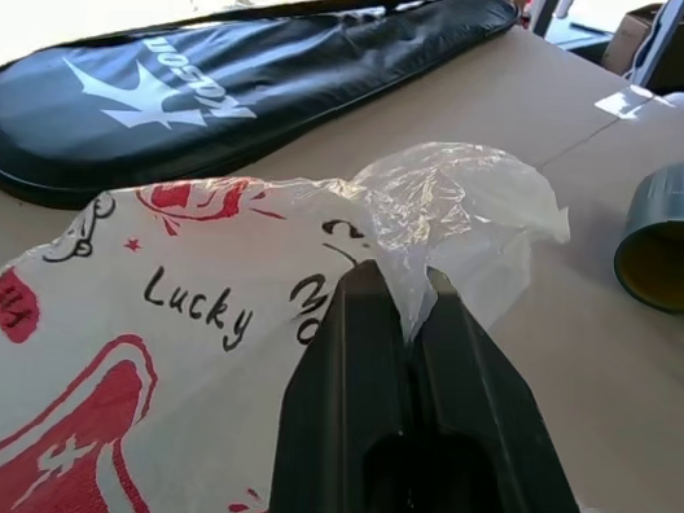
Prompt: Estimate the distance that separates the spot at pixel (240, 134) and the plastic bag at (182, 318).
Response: 30.0 cm

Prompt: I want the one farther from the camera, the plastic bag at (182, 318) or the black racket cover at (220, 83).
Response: The black racket cover

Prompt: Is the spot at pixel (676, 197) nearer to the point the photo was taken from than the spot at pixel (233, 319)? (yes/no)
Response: No

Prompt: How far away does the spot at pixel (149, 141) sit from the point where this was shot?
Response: 38.4 cm

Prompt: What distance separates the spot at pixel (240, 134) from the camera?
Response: 41.2 cm

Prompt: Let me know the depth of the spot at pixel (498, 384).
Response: 6.7 cm

